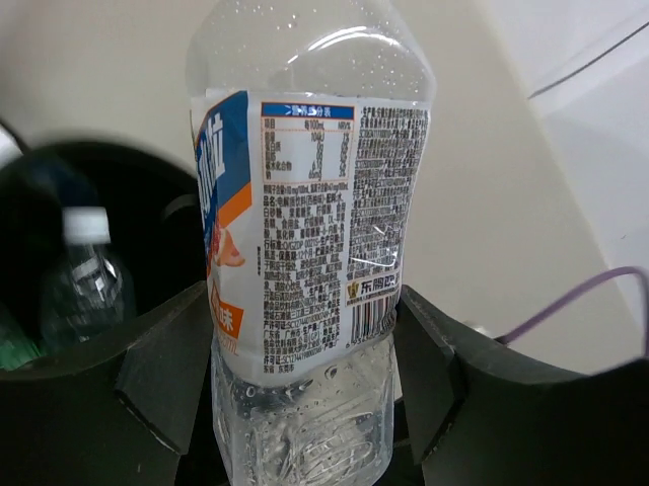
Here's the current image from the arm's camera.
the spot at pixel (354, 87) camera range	11 cm
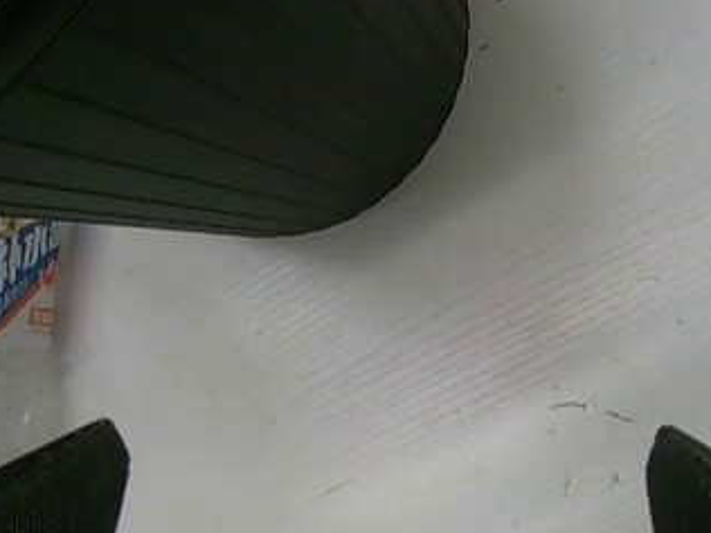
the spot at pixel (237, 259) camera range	43 cm
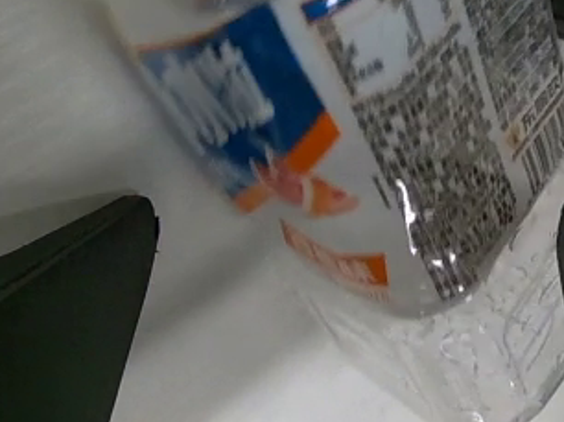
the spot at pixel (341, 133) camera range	10 cm
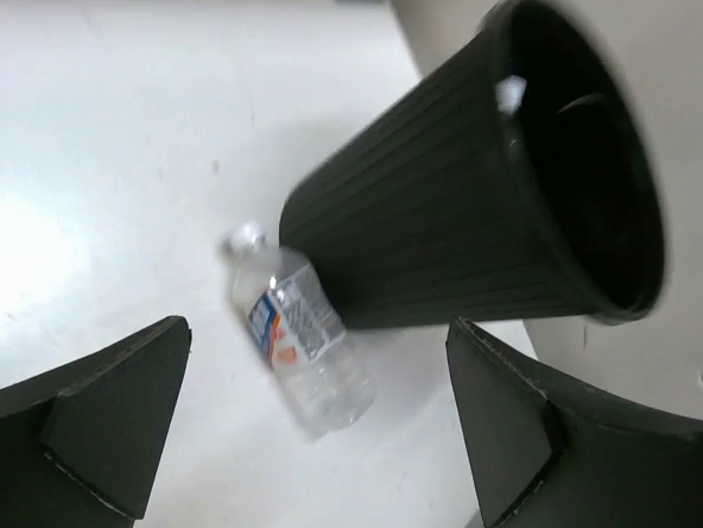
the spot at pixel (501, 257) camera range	28 cm
